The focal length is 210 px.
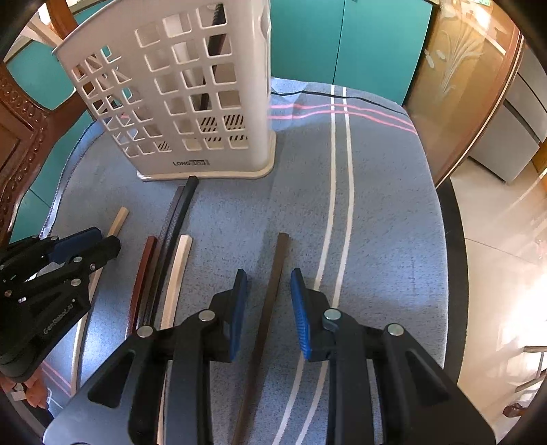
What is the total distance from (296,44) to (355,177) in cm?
108.9

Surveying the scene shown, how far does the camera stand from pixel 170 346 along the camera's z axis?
0.064 meters

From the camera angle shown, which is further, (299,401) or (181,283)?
(181,283)

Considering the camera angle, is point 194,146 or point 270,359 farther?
point 194,146

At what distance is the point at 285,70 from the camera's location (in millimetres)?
954

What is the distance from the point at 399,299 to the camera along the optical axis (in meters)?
0.110

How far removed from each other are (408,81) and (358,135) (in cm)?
112.2

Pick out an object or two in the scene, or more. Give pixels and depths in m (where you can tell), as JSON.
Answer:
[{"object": "white lattice utensil basket", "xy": [191, 103], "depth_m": 0.106}, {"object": "dark stick", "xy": [215, 45]}, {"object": "blue striped cloth", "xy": [376, 205], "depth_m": 0.140}, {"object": "dark brown chopstick", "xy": [270, 301], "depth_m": 0.122}]

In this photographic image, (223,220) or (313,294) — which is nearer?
(313,294)

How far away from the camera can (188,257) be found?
0.454 feet

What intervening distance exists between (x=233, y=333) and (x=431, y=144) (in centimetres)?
97.7

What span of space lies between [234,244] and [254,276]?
26mm

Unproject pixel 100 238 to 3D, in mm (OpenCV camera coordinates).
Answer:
(-150, 14, 142)

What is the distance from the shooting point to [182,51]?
7.5 cm

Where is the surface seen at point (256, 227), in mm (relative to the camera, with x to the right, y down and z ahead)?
(-10, 3, 146)

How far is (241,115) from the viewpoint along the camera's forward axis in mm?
119

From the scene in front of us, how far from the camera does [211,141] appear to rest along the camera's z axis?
138mm

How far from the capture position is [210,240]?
14.4cm
